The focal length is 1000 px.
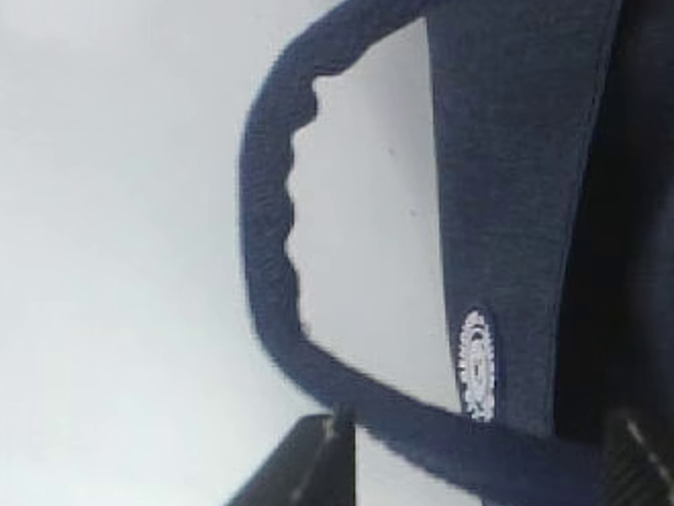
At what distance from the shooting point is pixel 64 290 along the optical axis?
39.4 centimetres

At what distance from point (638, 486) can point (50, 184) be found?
12.97 inches

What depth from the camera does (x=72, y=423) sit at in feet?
1.299

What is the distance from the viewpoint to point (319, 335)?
1.294 ft

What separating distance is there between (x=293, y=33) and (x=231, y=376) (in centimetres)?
13.4

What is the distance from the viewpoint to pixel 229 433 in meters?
0.396

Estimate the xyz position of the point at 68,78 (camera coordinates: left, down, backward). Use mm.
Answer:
(99, -66, -391)

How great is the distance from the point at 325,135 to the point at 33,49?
11.2 cm

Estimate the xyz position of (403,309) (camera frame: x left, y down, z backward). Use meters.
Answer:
(-0.026, 0.022, -0.394)

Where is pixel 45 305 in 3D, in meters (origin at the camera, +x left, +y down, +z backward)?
(0.107, 0.019, -0.395)

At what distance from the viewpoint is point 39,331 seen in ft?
1.295

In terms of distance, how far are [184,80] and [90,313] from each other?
0.095m

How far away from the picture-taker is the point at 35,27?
39.1 centimetres

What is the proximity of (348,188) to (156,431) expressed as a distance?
0.385ft

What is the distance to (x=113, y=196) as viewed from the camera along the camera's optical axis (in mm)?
393

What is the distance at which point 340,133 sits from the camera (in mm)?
392

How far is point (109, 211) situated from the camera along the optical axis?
393 mm
